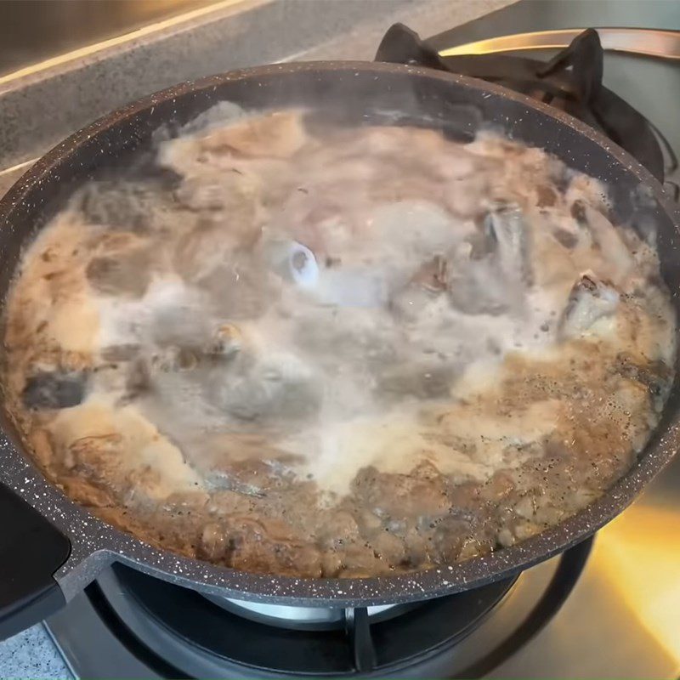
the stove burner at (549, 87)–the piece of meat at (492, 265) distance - 133 mm
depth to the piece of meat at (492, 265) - 570 mm
